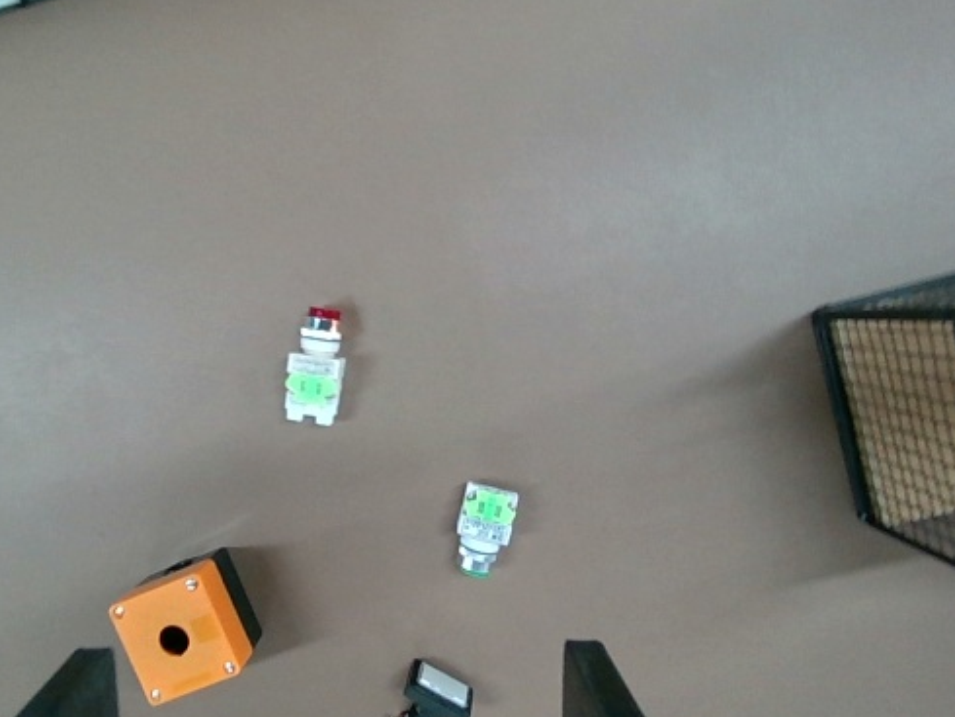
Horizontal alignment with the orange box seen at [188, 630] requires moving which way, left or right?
Left
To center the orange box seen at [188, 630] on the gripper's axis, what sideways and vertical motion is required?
5in to the left; 6in down
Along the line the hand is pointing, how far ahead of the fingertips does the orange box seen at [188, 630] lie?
13in
